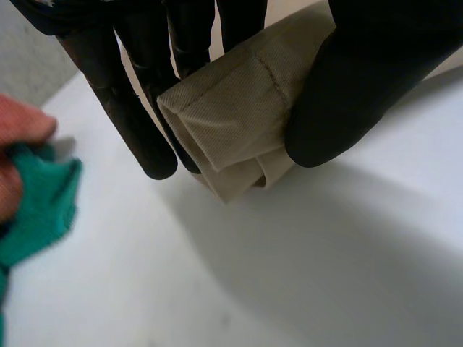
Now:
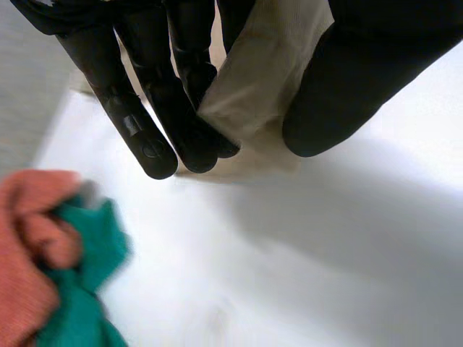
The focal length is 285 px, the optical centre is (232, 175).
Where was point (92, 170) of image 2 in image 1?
[78, 128]
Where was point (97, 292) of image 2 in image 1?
[13, 270]
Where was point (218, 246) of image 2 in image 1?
[179, 258]
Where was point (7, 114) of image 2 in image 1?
[24, 50]
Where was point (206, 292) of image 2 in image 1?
[136, 320]
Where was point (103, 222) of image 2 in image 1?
[58, 184]
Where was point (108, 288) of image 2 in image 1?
[27, 268]
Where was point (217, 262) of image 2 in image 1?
[168, 280]
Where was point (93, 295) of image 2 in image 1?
[6, 272]
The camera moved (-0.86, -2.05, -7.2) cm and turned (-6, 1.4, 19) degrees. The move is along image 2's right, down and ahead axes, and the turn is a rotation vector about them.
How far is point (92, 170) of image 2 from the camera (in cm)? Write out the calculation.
In image 1: (78, 128)
Lens distortion: small
With the camera's turn undone = (78, 128) rotated by (6, -1.4, -19) degrees = (55, 152)
Shift in x = 55 - 92 = -37 px
Pixels from centre = 55 - 232 = -177 px
Depth = (focal length × move right - pixels from centre × move ahead) / shift = (285 × (-0.86) - (-177) × (-7.2)) / (-37) = (-245.1 - 1274.4) / (-37) = -1519.5 / (-37) = 41.1 cm
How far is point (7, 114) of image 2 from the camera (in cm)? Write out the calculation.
In image 1: (24, 50)
Lens distortion: small
With the camera's turn undone = (24, 50) rotated by (6, -1.4, -19) degrees = (-32, 92)
Shift in x = -32 - 7 = -39 px
Pixels from centre = -32 - 232 = -264 px
Depth = (focal length × move right - pixels from centre × move ahead) / shift = (285 × (-0.86) - (-264) × (-7.2)) / (-39) = (-245.1 - 1900.8) / (-39) = -2145.9 / (-39) = 55.0 cm
